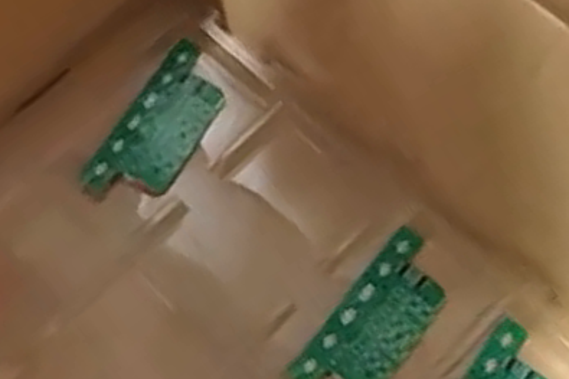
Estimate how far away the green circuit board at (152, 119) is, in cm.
71.4
